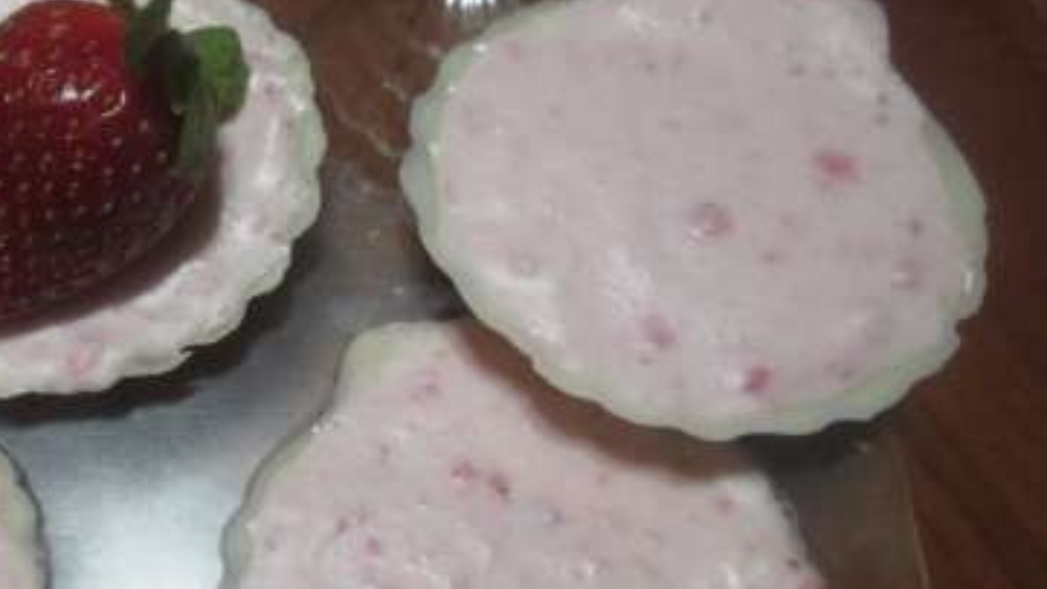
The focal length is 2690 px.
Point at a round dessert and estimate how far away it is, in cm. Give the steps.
Location: (700, 192)
Opposite edges: (421, 100), (978, 291)
Apparent size = √((978 - 421)² + (291 - 100)²) = 589 px
Physical size ≈ 6.6 cm
Depth = focal length · physical size / apparent size = 2690 · 6.6 / 589 = 30.1 cm
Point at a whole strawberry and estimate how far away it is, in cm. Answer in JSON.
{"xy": [65, 137], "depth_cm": 28.0}
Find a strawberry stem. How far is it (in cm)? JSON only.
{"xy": [149, 30], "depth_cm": 27.3}
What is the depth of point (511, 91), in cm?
30.8
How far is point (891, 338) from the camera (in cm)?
29.2
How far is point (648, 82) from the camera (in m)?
0.308
